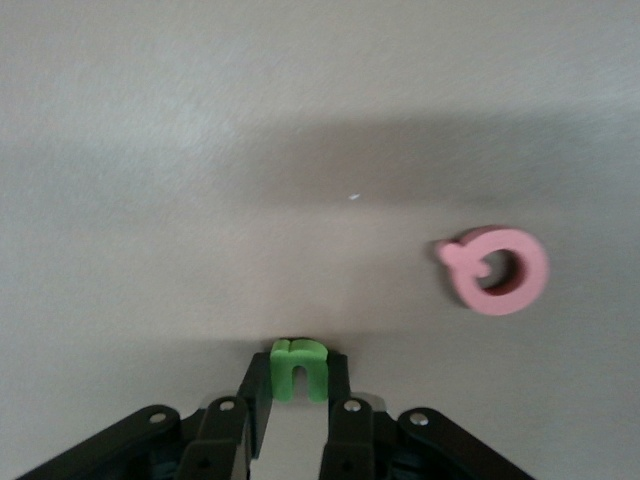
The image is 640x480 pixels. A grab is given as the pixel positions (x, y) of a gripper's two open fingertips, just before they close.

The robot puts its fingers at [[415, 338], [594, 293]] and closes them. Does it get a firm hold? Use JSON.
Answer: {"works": false, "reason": "slips"}

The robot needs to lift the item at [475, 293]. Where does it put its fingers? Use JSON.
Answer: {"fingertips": [[442, 318], [547, 209]]}

